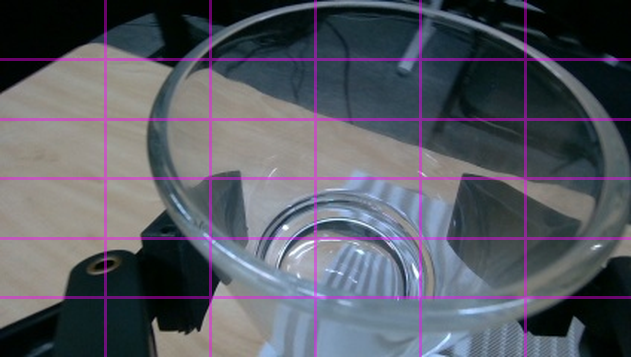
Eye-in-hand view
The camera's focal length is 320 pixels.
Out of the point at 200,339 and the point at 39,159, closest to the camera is the point at 200,339.
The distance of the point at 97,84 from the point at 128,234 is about 26 cm.
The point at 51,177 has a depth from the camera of 35 cm.
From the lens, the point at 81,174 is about 36 cm away.
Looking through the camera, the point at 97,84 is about 45 cm away.
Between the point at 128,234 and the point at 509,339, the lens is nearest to the point at 509,339.
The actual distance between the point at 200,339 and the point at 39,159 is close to 29 cm.
